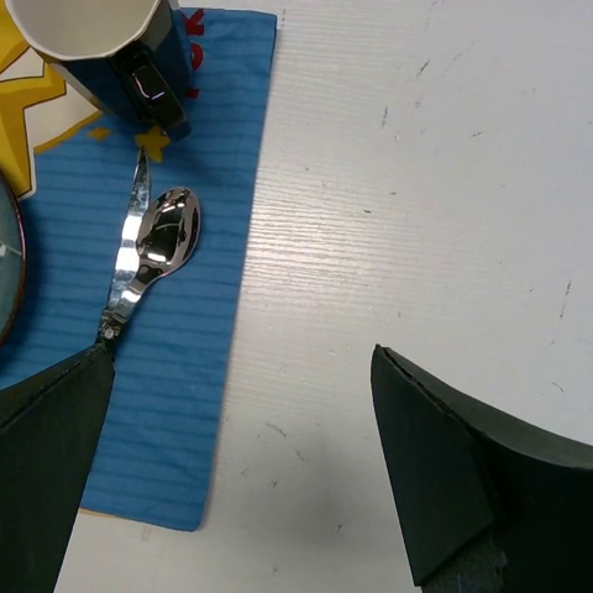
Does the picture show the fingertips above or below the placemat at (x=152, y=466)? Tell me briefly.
The fingertips appear above the placemat at (x=152, y=466) in the picture.

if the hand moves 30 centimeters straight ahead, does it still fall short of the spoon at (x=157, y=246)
no

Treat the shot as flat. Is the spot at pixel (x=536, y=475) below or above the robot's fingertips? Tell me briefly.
In the shot, the spot at pixel (x=536, y=475) is below the robot's fingertips.

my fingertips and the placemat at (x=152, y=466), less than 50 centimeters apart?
yes

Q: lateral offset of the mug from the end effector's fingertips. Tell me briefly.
From here, 6.6 centimeters to the left.

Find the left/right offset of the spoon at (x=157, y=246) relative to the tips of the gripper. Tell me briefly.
About 6.5 centimeters to the left.

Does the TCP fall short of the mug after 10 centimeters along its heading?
yes

